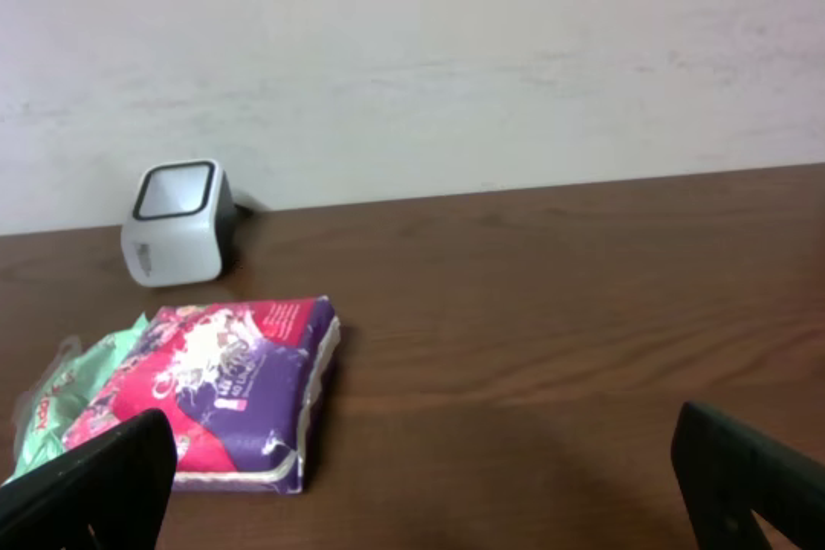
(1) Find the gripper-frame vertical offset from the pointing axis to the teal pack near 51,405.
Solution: down 0.108 metres
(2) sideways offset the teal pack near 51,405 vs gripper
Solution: left 0.202 metres
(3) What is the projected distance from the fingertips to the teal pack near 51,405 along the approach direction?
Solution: 0.143 metres
